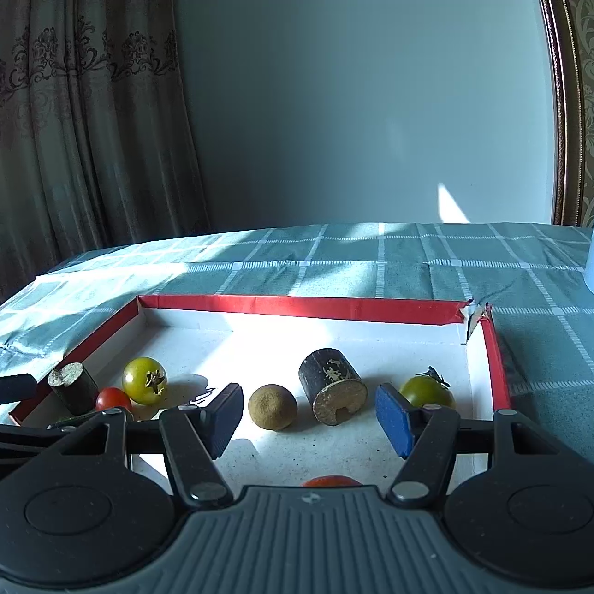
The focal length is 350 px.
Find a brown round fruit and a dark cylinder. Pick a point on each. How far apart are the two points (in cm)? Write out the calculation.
Brown round fruit: at (273, 406), depth ≈ 19.2 cm
Dark cylinder: at (335, 390), depth ≈ 19.0 cm
Offset across the image ≈ 3.7 cm
Depth offset = 19.2 - 19.0 = 0.2 cm
Distance = sqrt(offset across the image^2 + depth offset^2) = sqrt(3.7^2 + 0.2^2) = 3.7 cm
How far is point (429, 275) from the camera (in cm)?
35.8
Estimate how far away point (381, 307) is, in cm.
25.7
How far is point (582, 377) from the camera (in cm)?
19.2
